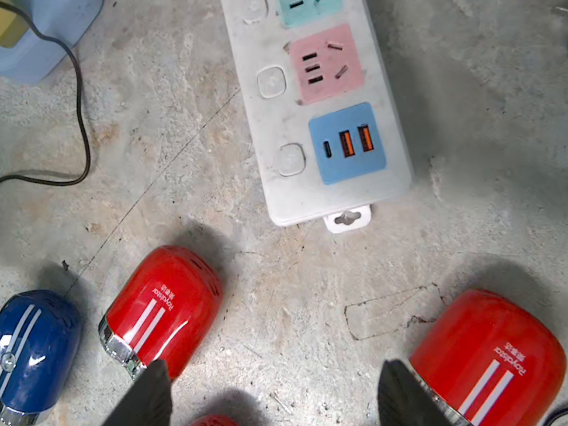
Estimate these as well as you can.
Compared with the spot now at the image centre, does the red shaver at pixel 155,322 slip out of the picture later or earlier when the camera turns right?
Answer:
Earlier
Should I tell a person facing the camera to turn to their left from the blue square socket block at pixel 350,155 to find the red shaver?
Answer:
No
If the items were listed from top to bottom as they appear in the image, would the blue square socket block at pixel 350,155 come after the red shaver?
Answer:
No
